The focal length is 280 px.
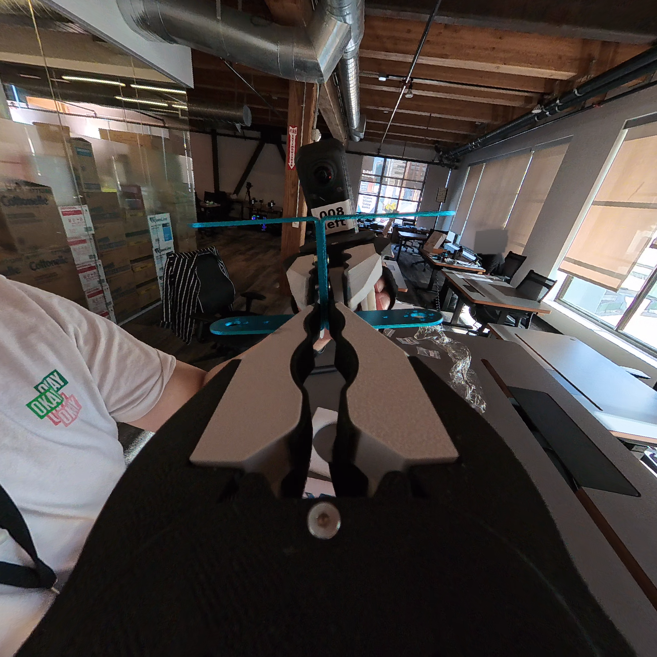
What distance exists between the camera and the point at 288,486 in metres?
0.370

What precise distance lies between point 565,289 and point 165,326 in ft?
18.648

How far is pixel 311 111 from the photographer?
3.179 meters

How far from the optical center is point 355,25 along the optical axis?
2.338m

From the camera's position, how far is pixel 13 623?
24.1 cm

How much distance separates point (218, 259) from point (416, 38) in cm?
375.8

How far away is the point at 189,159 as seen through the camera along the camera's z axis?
3.554m

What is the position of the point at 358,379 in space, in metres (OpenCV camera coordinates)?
(0.009, 0.016, 0.086)

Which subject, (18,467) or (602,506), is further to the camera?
(602,506)

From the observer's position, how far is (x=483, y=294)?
2.923m

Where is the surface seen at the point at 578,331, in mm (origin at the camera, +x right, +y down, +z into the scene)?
(3456, 35, 3811)

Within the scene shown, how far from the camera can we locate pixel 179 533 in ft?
0.160

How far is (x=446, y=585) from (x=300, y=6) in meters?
3.365

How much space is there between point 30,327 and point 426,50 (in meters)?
4.904

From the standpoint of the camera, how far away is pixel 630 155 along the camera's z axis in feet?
11.603

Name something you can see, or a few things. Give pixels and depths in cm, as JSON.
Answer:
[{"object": "table", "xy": [533, 373], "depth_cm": 73.2}, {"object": "white shirt", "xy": [53, 355], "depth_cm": 30.1}]

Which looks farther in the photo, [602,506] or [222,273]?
[222,273]

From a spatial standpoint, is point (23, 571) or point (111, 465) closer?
point (23, 571)
